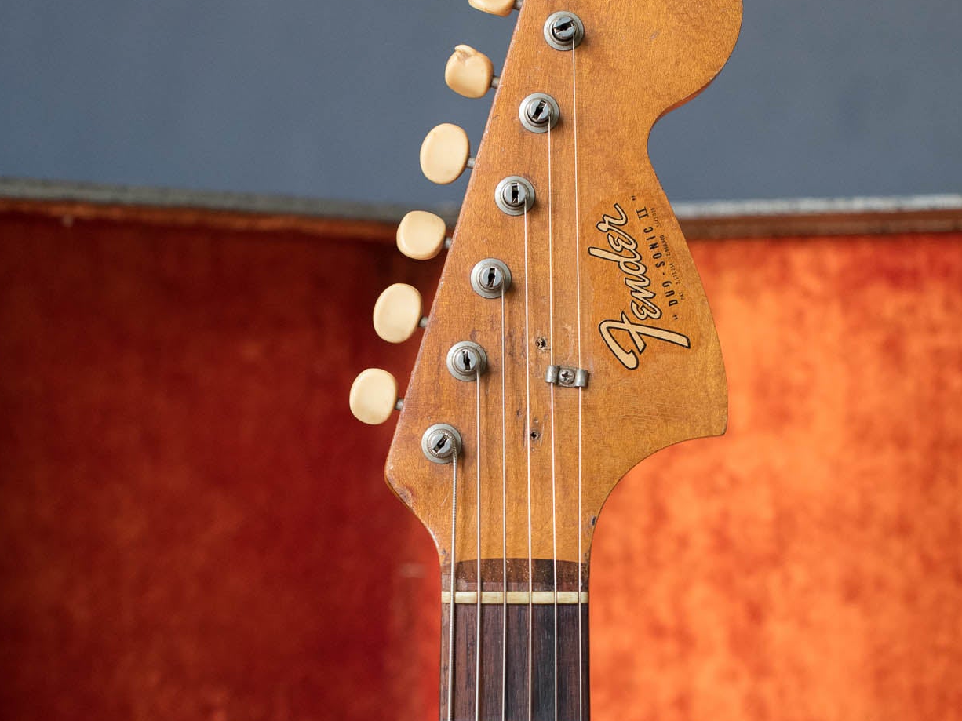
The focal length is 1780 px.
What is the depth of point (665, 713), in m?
0.61
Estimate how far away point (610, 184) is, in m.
0.49
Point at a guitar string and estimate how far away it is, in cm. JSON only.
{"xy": [584, 715], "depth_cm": 49.0}
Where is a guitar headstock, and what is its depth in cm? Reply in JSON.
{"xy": [566, 246], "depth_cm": 49.1}
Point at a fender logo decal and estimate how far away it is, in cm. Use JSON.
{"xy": [635, 289], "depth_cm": 49.1}
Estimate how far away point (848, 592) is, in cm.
59.9
